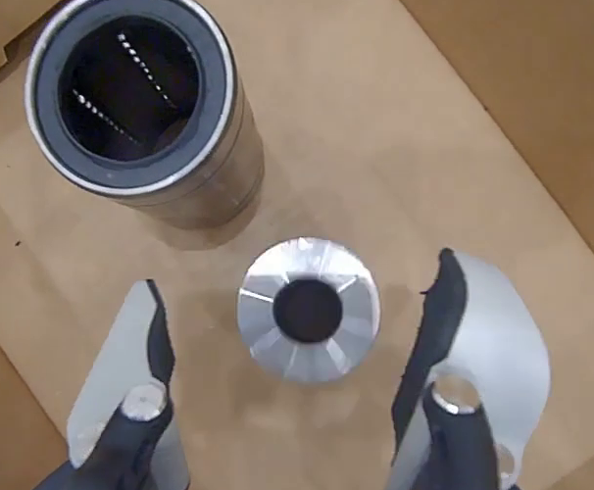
<question>Report the depth value at the larger dark cylinder at (130, 88). Report lengths in mm. Answer in JSON.</question>
<answer>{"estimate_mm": 132}</answer>
<question>Please give distance of the small silver sleeve at (309, 323) from the larger dark cylinder at (130, 88). Report lengths in mm. Answer in JSON.</question>
<answer>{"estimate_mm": 81}</answer>
<question>How far do you reckon the surface at (371, 41) is from the surface at (505, 359)? Report lengths in mm. Answer in JSON.</question>
<answer>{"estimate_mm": 130}</answer>
<question>Camera-to-surface at (172, 148) range? Report lengths in mm. Answer in JSON.</question>
<answer>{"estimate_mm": 108}</answer>
<question>How far off is the small silver sleeve at (309, 323) from whoever took this picture? Report lengths in mm. Answer in JSON.</question>
<answer>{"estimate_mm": 115}</answer>
<question>Which is nearer to us in this shot, the surface at (147, 24) or the surface at (187, 348)? Answer in JSON.</question>
<answer>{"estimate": "surface at (147, 24)"}</answer>
<question>I'm trying to figure out if the surface at (53, 282) or the surface at (505, 359) is closer to the camera. Which? Answer in JSON.</question>
<answer>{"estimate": "surface at (505, 359)"}</answer>
